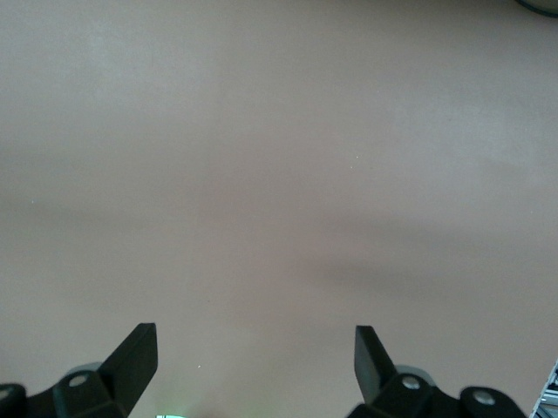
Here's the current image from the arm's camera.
Looking through the camera, pixel x=370, y=386 is about 13 cm away.
The segment joining pixel x=214, y=91 and pixel x=289, y=372 has a length of 54 cm.
A straight line from pixel x=52, y=263 to pixel x=370, y=386 would be 64 cm long.
A string stretched from pixel x=216, y=35 to pixel x=443, y=207 would measure 47 cm.
In camera coordinates, pixel x=443, y=207 has a depth of 59 cm.
Seen from the camera, pixel x=52, y=263 lies at a depth of 59 cm.
Pixel x=28, y=202 is at a depth of 57 cm.
From the viewpoint of this photo, pixel x=214, y=91 is 53 cm away.
